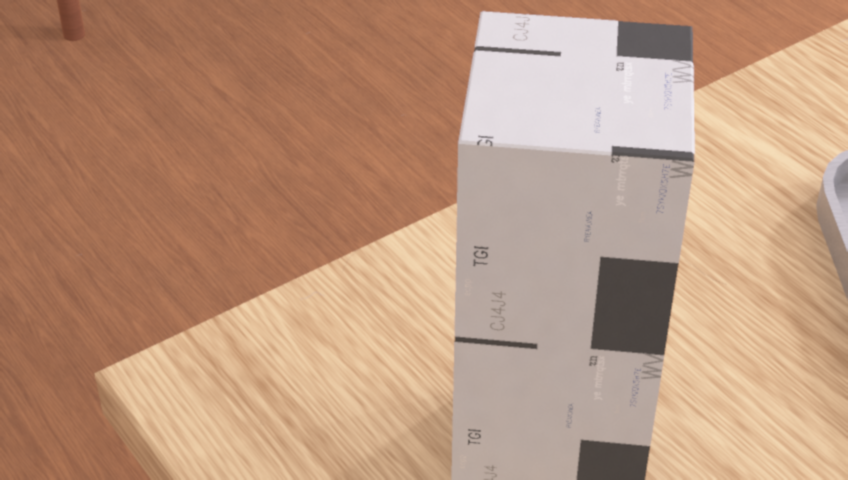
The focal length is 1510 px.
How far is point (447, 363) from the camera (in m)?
0.646
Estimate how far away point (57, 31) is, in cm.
197.8
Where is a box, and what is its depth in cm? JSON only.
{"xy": [567, 243], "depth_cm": 47.9}
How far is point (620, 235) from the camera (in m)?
0.474
